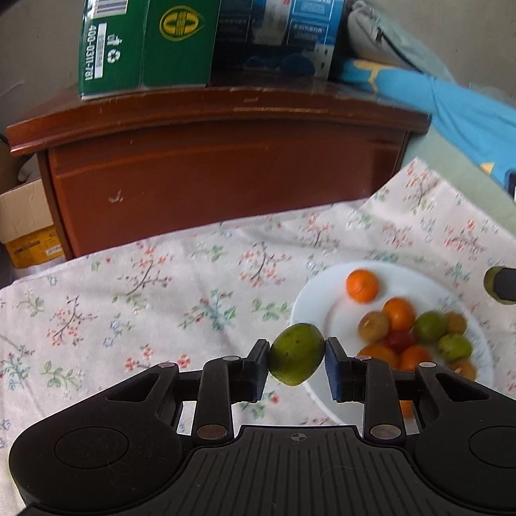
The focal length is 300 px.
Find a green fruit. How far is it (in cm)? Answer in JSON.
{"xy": [296, 354], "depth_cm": 13.8}
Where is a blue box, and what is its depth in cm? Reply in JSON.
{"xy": [275, 35], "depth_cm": 37.5}
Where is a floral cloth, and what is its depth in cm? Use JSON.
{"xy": [139, 286], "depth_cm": 25.4}
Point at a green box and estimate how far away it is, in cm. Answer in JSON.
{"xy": [139, 43], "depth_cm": 14.9}
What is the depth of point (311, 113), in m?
0.265
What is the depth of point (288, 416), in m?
0.197
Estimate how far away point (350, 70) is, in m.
0.453
